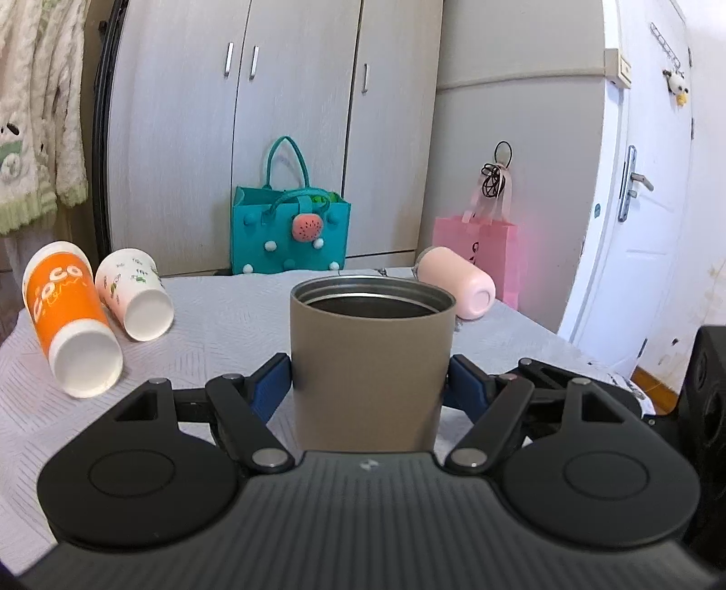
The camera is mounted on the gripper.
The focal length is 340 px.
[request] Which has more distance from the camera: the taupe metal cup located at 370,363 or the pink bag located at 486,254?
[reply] The pink bag, it's more distant.
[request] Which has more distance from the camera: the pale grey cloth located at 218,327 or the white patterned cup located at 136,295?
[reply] The pale grey cloth, it's more distant.
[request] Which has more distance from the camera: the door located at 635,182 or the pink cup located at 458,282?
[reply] The door, it's more distant.
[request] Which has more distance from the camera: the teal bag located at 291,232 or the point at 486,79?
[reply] The point at 486,79, it's more distant.
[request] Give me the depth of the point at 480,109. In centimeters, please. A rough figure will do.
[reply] The depth is 96 centimeters.
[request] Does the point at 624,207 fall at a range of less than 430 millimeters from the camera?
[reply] no
